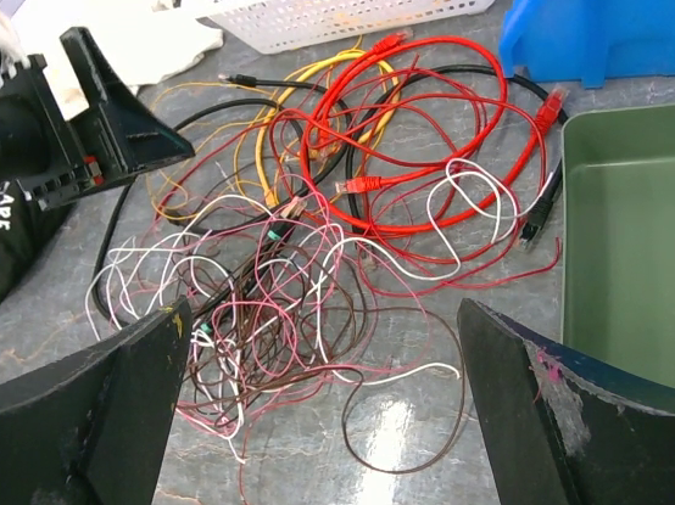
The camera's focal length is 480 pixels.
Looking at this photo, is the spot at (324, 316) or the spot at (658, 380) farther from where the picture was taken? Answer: The spot at (324, 316).
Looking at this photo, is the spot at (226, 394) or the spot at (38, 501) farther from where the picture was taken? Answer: The spot at (226, 394).
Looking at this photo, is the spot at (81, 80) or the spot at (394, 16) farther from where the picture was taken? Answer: The spot at (394, 16).
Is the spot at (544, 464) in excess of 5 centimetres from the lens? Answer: Yes.
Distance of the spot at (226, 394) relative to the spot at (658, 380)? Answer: 31.4 centimetres.
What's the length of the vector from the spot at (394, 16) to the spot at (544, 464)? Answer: 46.5 centimetres.
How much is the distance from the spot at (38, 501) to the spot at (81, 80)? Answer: 30.5 centimetres.
